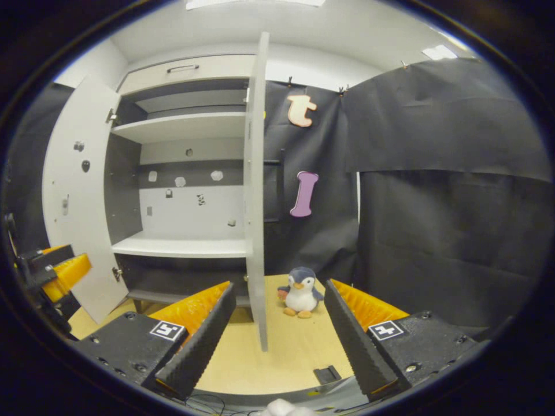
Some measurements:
Looking at point (204,162) and point (292,223), the camera sits closer to point (204,162).
The distance between the lens and point (192,243) is 0.550 meters.
Comparing point (306,219) and point (221,316), the more distant object is point (306,219).
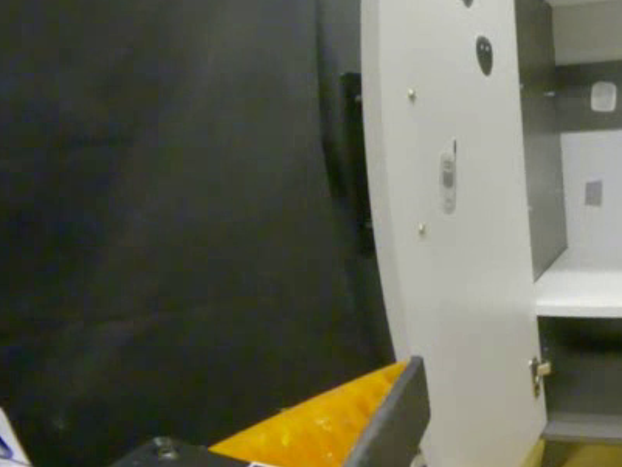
Looking at point (515,368) and point (318,22), the camera sits closer to point (515,368).
The distance between the lens and point (545,461) is 0.565 meters.
Comparing point (497,186) and point (596,449), the more distant object is point (596,449).
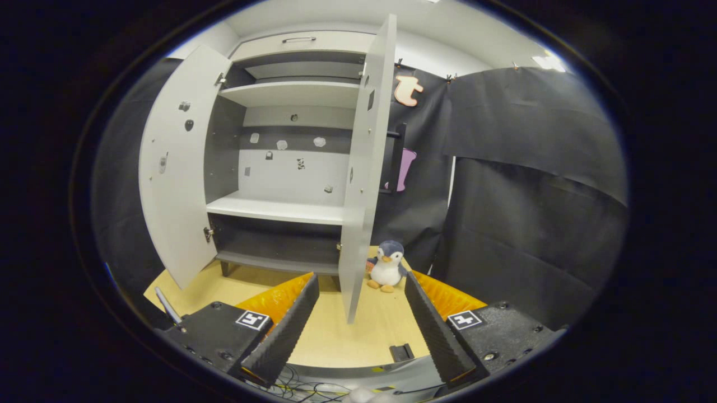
Looking at point (432,187) and point (257,107), the camera sits closer to point (257,107).
The distance between the lens and point (452,200) is 0.983 meters.
Comparing point (387,293) and point (451,162), the more distant object is point (451,162).
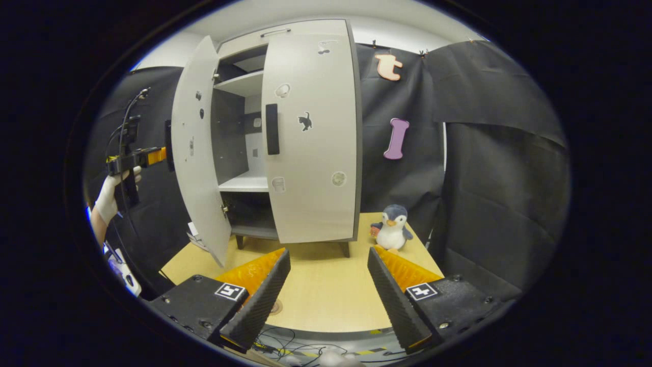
Looking at point (345,293) and point (275,122), the camera sits closer to point (275,122).
The distance between the lens and point (308,137) is 0.399 meters.
Comparing point (252,251) and point (223,116), the more distant object is point (252,251).
